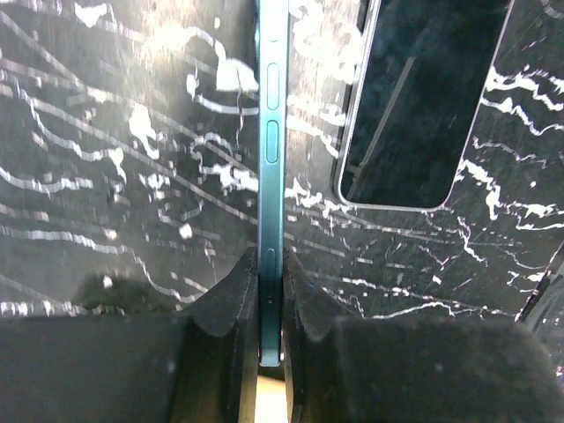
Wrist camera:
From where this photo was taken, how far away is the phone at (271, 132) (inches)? 3.6 in
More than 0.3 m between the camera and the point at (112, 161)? no
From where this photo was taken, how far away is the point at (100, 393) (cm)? 2.9 cm
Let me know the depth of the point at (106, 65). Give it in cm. 14.6 cm
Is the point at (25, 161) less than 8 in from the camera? yes
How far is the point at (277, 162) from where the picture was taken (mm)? 95 mm
